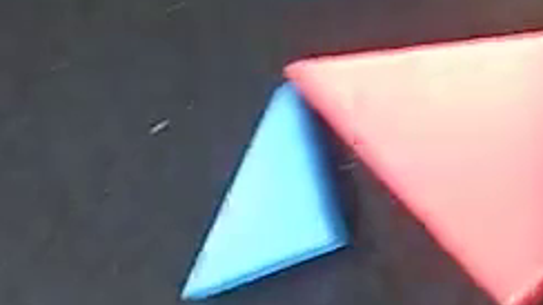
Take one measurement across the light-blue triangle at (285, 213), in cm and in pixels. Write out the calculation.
Actual size ≈ 2.6 cm
Edge pixels: (230, 187), (349, 243)
Size in pixels = √((349 − 230)² + (243 − 187)²) = 132 px
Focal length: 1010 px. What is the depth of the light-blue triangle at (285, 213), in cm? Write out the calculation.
Distance from the camera = focal length × actual size / size in pixels = 1010 × 2.6 / 132 = 19.9 cm
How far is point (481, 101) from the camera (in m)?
0.18
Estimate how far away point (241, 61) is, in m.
0.22
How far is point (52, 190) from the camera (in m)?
0.23
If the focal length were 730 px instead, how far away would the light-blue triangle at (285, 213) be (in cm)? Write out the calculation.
Distance from the camera = focal length × actual size / size in pixels = 730 × 2.6 / 132 = 14.4 cm
